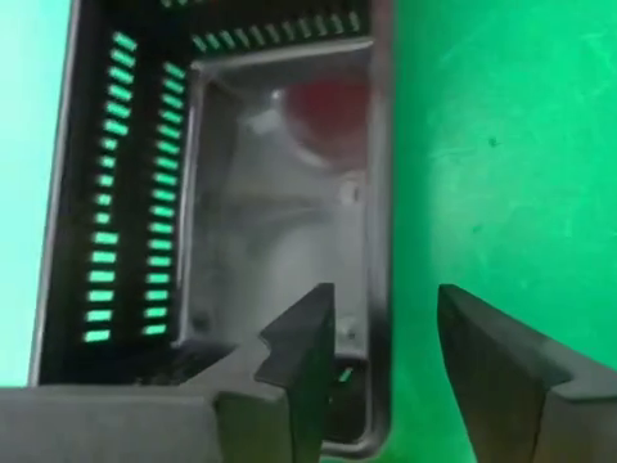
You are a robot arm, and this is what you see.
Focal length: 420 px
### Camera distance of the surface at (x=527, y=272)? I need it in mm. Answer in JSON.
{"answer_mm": 137}

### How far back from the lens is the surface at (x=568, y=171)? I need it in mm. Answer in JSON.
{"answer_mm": 137}

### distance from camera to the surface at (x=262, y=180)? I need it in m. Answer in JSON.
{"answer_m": 0.173}

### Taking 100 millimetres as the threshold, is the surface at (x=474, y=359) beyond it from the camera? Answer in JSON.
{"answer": false}

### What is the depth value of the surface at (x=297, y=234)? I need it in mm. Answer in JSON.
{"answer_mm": 165}

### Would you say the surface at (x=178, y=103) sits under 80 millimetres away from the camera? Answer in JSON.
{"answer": false}

